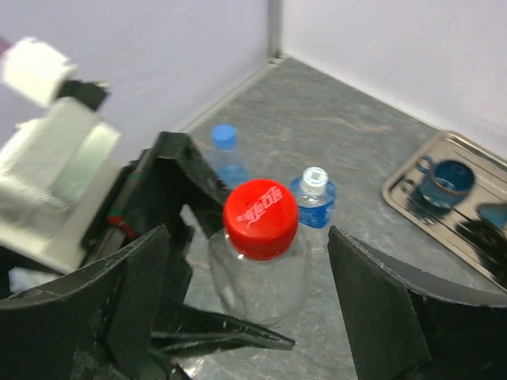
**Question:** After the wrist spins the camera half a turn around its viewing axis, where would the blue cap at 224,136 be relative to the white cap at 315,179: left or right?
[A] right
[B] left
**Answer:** A

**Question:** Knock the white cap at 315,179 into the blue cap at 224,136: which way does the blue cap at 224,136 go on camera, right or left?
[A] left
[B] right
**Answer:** A

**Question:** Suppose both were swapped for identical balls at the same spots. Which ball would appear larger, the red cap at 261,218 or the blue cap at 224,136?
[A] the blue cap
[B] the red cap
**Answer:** B

